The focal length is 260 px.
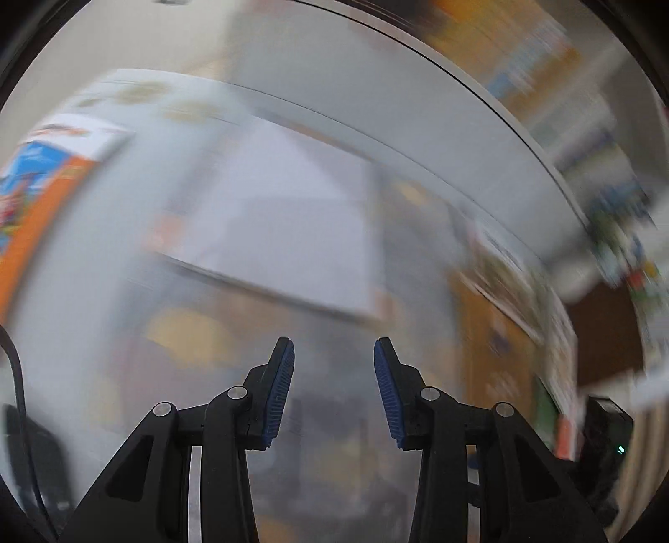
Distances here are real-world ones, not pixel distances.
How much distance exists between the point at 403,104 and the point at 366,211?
0.20m

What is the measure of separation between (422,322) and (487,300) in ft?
0.44

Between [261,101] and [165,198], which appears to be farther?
[261,101]

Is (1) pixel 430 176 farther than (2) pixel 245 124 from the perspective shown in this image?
Yes

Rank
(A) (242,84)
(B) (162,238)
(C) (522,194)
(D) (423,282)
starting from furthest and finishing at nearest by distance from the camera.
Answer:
(C) (522,194), (A) (242,84), (D) (423,282), (B) (162,238)

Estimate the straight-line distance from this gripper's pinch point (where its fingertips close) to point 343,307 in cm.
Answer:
6.7

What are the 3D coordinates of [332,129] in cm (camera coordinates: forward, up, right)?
(33.2, 21.8, 0.1)

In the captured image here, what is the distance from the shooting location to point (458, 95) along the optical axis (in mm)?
273

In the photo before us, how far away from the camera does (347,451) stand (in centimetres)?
14.8

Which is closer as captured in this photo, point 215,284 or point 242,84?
point 215,284

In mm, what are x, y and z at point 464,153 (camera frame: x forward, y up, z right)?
(359, 213, 224)

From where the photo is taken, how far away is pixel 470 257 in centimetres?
32.0

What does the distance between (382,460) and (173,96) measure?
0.47 meters

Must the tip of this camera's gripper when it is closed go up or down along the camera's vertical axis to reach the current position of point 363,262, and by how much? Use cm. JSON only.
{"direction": "up", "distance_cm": 5.0}

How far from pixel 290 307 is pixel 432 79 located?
1.168 ft

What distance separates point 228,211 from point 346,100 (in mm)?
266

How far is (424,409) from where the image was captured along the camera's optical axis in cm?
7.2

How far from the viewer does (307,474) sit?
0.13 m

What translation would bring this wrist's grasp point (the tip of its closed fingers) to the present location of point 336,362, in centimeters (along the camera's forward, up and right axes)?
(4.4, -2.4, 0.4)

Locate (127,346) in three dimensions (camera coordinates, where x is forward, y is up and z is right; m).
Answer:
(0.119, -0.042, -0.127)

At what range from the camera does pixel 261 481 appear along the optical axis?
0.385 feet

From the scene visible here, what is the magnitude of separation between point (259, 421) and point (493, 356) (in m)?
0.29

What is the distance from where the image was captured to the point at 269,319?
16.8 cm

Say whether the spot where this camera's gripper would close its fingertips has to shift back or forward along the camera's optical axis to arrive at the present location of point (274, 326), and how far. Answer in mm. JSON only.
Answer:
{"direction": "forward", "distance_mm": 37}

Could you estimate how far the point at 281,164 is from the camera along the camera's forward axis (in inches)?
9.45

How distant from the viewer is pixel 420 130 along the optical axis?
1.122 feet

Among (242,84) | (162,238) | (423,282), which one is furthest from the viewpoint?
(242,84)
